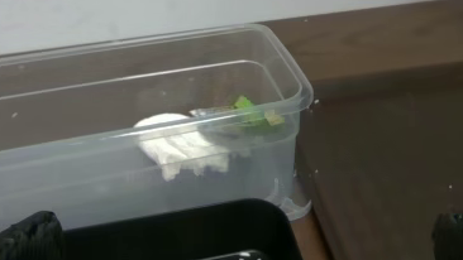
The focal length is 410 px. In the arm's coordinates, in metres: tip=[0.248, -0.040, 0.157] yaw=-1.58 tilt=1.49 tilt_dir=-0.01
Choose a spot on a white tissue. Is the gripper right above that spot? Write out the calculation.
White tissue: pixel (181, 150)
Spot straight below the gripper: below the picture
Error right in the picture: about -0.043 m
Error up in the picture: about 0.137 m
Picture right, in the arm's axes = (cos(yaw), sin(yaw)) = (cos(-1.58), sin(-1.58)) = (-0.009, -1.000)
Picture up, in the arm's axes = (-sin(yaw), cos(yaw)) = (1.000, -0.009)
Move = error right * picture right + error up * picture up = -0.043 * (-0.009, -1.000) + 0.137 * (1.000, -0.009) = (0.137, 0.042) m
New position = tip + move = (0.248, -0.040) + (0.137, 0.042) = (0.385, 0.002) m
Distance to move = sqrt(0.137^2 + 0.042^2) = 0.143 m
Lined up (within 0.02 m)? 0.143 >= 0.02, so no
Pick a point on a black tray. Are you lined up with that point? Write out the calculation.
Black tray: pixel (203, 234)
Spot straight below the gripper: below the picture
Error right in the picture: about -0.032 m
Error up in the picture: about 0.117 m
Picture right, in the arm's axes = (cos(yaw), sin(yaw)) = (cos(-1.58), sin(-1.58)) = (-0.009, -1.000)
Picture up, in the arm's axes = (-sin(yaw), cos(yaw)) = (1.000, -0.009)
Move = error right * picture right + error up * picture up = -0.032 * (-0.009, -1.000) + 0.117 * (1.000, -0.009) = (0.117, 0.031) m
New position = tip + move = (0.248, -0.040) + (0.117, 0.031) = (0.365, -0.009) m
Distance to move = sqrt(0.117^2 + 0.031^2) = 0.121 m
Lined up (within 0.02 m)? 0.121 >= 0.02, so no
